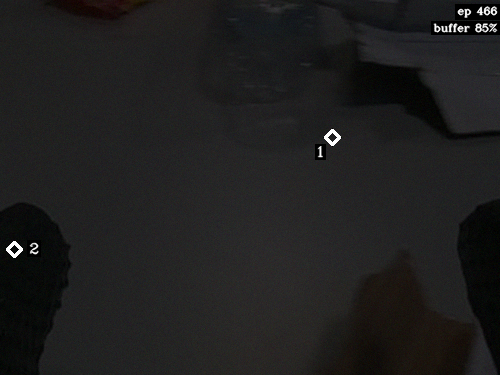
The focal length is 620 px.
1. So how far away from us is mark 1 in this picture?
25.7 centimeters.
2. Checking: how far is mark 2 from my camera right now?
8.1 centimeters.
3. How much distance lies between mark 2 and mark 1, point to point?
19.0 centimeters.
